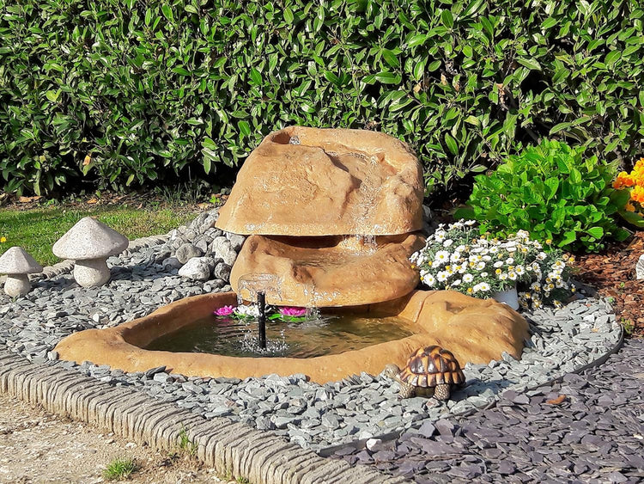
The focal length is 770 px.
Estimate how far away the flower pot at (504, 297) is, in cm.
550.0
